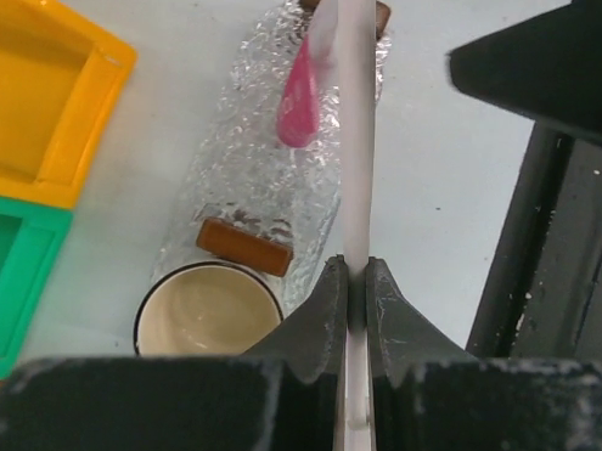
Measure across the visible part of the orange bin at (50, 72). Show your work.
Real span ≈ 12.2 cm
Edges: (17, 199), (57, 1)
Apparent span = √((57 - 17)² + (199 - 1)²) = 202 px
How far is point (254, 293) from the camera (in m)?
0.297
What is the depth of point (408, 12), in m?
0.395
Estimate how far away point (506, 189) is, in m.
0.417
